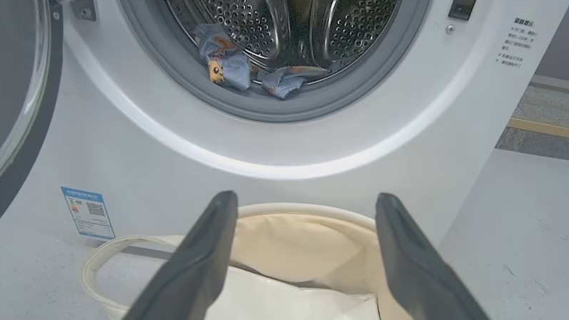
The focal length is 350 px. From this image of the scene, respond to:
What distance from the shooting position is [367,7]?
2.238ft

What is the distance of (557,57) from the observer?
1.17 meters

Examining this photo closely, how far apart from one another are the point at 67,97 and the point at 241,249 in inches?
11.61

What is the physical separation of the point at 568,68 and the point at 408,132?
1.24 m

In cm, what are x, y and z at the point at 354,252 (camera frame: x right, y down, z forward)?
(10.0, 13.5, 49.5)

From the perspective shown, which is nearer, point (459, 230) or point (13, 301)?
point (13, 301)

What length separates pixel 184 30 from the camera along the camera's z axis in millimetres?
485

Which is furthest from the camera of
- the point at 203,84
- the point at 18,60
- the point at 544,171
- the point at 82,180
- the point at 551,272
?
the point at 544,171

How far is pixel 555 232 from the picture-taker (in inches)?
31.08

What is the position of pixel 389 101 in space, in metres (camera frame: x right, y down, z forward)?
(0.127, -0.070, 0.411)

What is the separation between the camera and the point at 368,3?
679mm

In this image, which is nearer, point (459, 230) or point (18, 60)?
point (18, 60)

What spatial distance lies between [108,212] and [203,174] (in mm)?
200

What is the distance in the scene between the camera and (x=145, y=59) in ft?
1.42

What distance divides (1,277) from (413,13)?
734 millimetres

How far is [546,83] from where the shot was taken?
4.018ft

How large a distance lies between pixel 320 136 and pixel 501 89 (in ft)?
0.72

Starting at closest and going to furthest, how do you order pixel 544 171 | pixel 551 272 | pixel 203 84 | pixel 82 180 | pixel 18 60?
pixel 18 60, pixel 203 84, pixel 82 180, pixel 551 272, pixel 544 171

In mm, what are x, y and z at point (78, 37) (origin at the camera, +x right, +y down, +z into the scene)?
(-237, -142, 422)

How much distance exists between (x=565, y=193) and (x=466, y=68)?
0.86m

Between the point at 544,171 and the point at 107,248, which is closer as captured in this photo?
the point at 107,248

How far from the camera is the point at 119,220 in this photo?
589 mm

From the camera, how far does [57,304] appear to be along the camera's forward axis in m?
0.56
